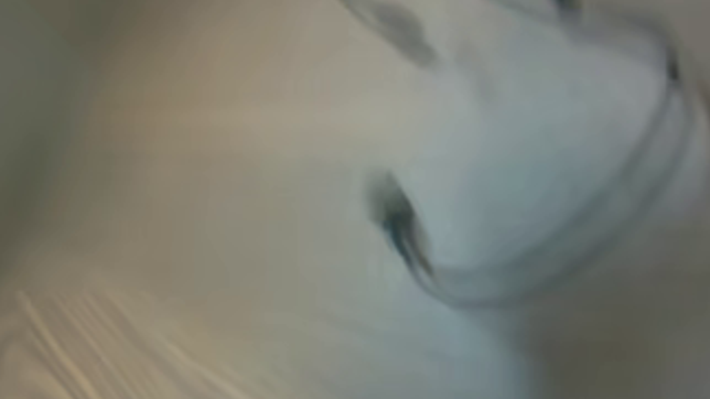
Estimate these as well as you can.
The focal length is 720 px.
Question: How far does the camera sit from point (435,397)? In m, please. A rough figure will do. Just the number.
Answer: 0.28

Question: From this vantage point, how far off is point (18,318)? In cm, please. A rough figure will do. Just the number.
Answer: 66

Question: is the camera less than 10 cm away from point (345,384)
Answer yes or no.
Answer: no

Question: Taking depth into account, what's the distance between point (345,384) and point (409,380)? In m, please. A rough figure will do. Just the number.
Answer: 0.04

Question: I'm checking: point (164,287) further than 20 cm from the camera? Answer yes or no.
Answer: yes

